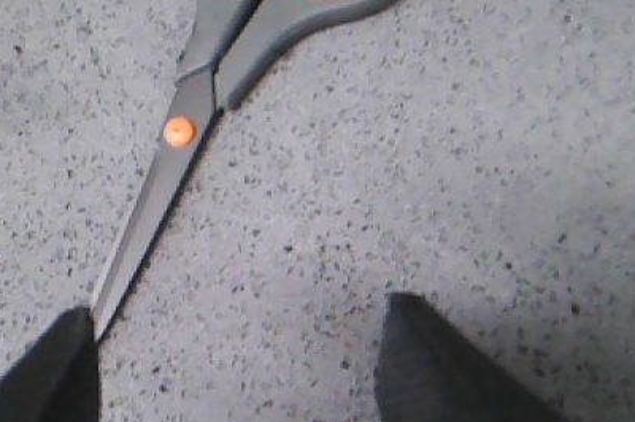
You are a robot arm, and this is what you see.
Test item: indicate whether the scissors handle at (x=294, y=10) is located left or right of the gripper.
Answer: right
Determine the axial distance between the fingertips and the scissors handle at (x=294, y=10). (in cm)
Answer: 16.4
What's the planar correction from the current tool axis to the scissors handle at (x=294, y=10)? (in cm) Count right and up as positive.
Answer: (1.9, 2.2)
